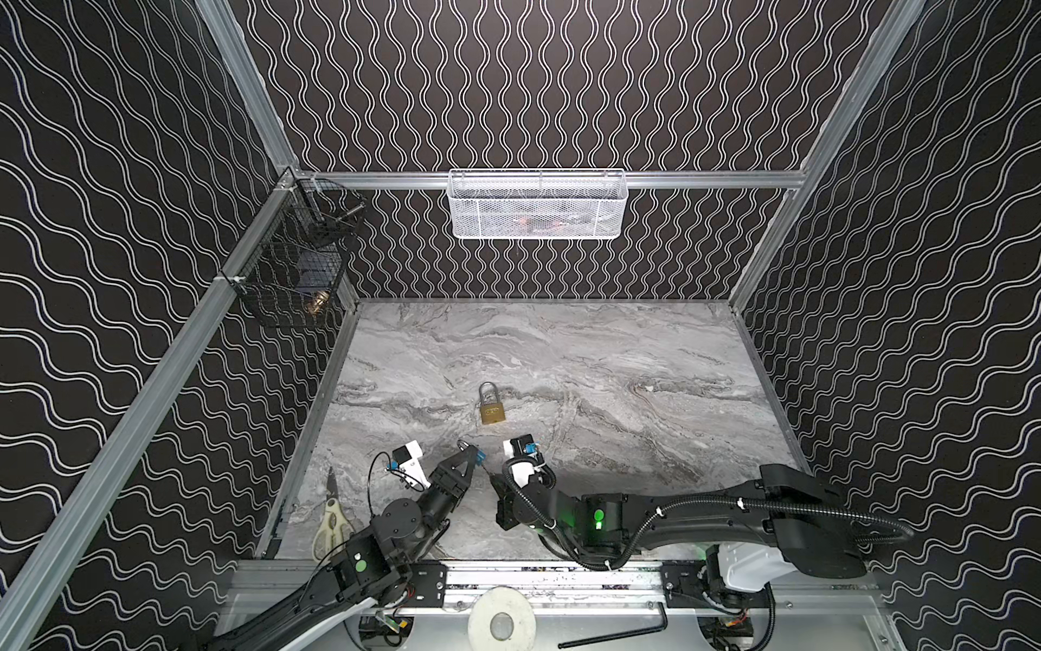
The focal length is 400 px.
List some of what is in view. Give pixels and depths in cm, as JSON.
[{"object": "brass padlock", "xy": [490, 412], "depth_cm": 98.2}, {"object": "beige handled scissors", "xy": [335, 529], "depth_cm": 82.3}]
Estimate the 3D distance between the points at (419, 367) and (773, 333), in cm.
95.8
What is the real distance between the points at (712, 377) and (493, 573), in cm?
71.6
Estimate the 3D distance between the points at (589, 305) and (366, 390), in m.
0.673
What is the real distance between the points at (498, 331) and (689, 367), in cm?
53.0
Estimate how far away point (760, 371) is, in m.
1.128
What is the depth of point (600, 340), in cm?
114.6
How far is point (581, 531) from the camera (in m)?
0.570
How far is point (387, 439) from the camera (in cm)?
95.4
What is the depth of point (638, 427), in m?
0.968
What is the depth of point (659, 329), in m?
1.167
